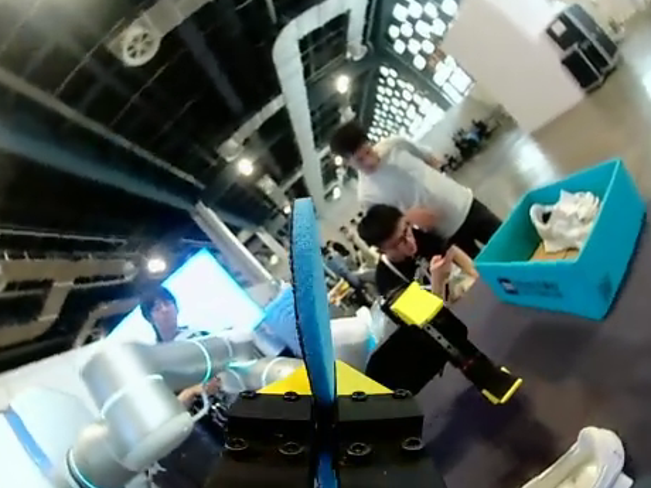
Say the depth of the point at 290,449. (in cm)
It's roughly 6.7 centimetres from the lens.
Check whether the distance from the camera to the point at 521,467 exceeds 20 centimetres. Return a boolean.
true
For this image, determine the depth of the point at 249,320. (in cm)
I'd estimate 186.4 centimetres.
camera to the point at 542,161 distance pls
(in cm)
About 324.3 centimetres from the camera.
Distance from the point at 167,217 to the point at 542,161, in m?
It's about 7.321 metres.
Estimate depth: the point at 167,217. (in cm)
620.0 centimetres or so.
